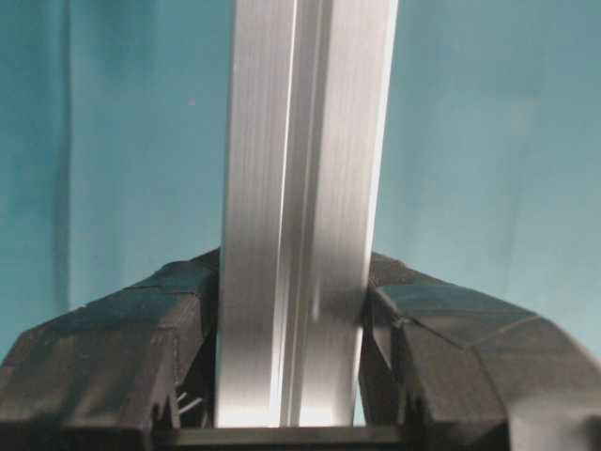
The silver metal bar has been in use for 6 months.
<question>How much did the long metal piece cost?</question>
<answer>Can't tell from the photo</answer>
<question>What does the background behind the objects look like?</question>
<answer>A plain blue-green surface</answer>
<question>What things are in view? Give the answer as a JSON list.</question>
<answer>["silver metal bar", "black gripper fingers", "teal surface"]</answer>
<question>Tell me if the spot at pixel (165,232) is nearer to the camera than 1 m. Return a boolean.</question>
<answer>true</answer>
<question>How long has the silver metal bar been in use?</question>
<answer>The silver metal bar has been in use for 6 months.</answer>
